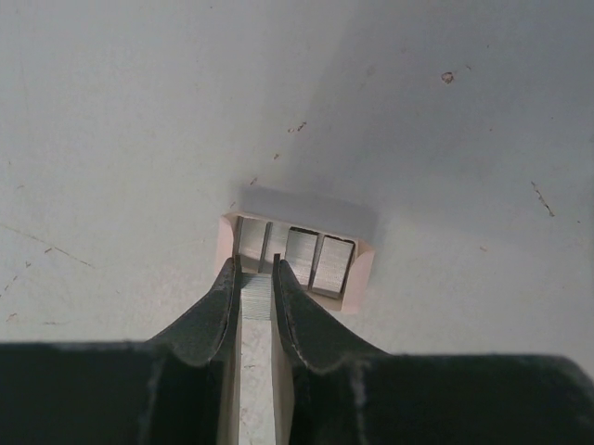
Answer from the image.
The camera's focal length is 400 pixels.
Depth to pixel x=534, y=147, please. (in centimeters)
15.2 centimeters from the camera.
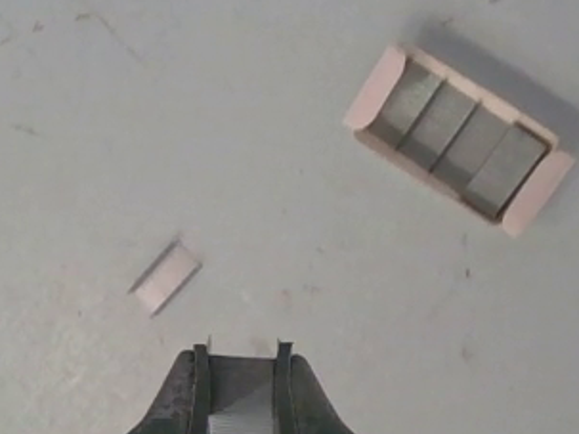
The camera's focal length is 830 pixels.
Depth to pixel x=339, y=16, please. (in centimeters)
27.5 centimeters from the camera.
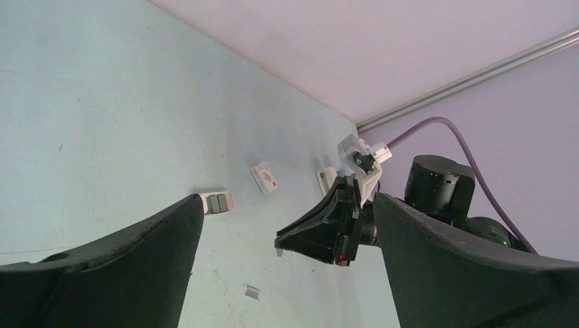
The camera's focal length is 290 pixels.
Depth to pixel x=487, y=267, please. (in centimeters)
6.4 centimeters from the camera.
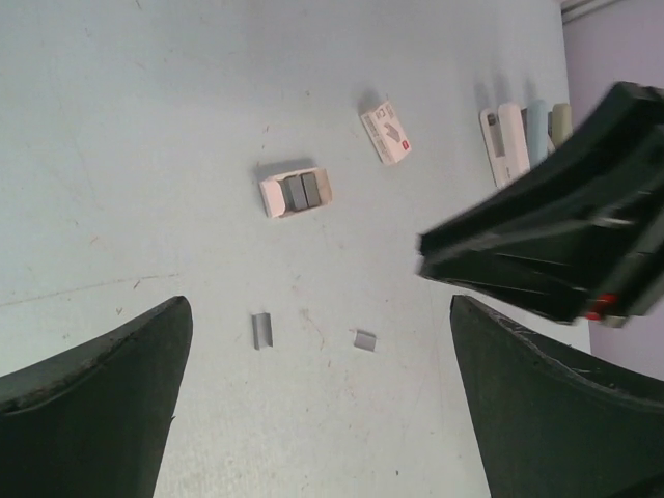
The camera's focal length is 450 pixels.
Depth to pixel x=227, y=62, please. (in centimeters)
33.5 centimeters from the camera.
